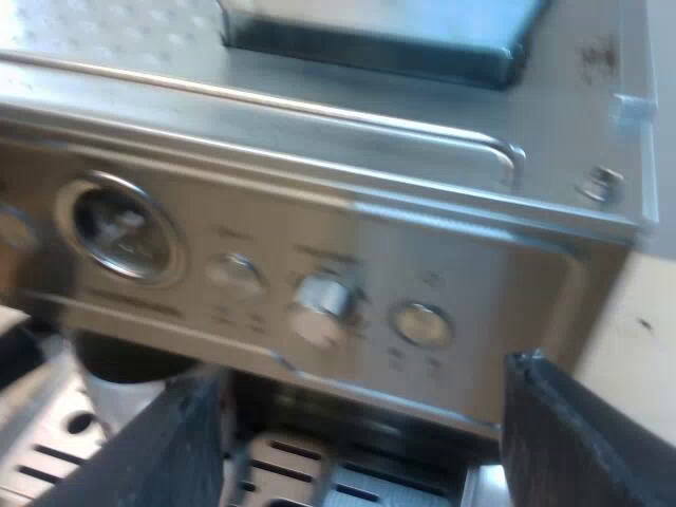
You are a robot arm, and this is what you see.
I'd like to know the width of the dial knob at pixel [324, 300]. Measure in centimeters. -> about 1.9 centimeters
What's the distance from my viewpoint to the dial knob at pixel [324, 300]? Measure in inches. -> about 8.1 inches
